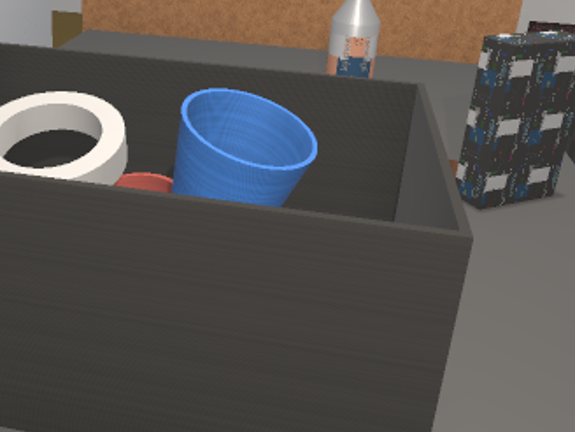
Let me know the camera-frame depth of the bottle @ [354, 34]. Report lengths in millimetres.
Around 1017 millimeters
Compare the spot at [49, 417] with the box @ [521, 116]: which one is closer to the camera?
The spot at [49, 417]
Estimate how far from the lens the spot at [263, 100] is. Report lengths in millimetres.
Around 446 millimeters
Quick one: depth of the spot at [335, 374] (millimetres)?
Around 392 millimeters
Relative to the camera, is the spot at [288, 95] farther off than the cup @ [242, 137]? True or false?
True
